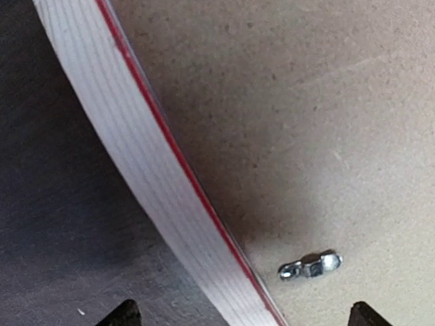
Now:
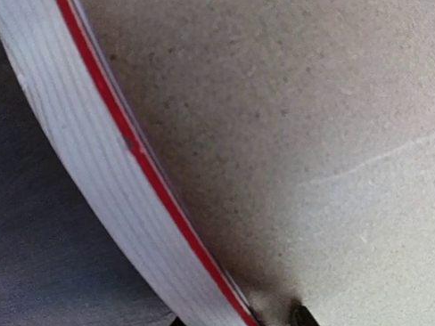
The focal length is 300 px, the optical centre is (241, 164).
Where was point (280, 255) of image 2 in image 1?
[255, 166]
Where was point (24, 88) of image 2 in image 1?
[36, 3]
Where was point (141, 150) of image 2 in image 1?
[127, 55]
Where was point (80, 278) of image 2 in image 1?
[67, 207]
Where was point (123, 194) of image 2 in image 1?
[109, 88]
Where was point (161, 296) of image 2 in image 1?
[139, 198]
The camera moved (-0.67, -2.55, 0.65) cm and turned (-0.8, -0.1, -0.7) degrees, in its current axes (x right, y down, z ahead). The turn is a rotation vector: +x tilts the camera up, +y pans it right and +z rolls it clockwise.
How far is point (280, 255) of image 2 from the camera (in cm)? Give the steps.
In image 1: (255, 166)
Lens distortion: small
Without the rotation = (255, 166) rotated by (0.8, 0.1, 0.7) degrees = (256, 162)
Shift in y = 162 - 255 = -93 px
Pixels from centre = 162 - 164 = -2 px
Depth = (focal length * move down - pixels from centre * move ahead) / shift = (300 * (-2.55) - (-2) * 0.65) / (-93) = (-765 - (-1.3)) / (-93) = -763.7 / (-93) = 8.2 cm
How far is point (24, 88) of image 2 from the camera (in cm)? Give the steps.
In image 1: (36, 3)
Lens distortion: too large to triangulate
Depth ~ 4.7 cm
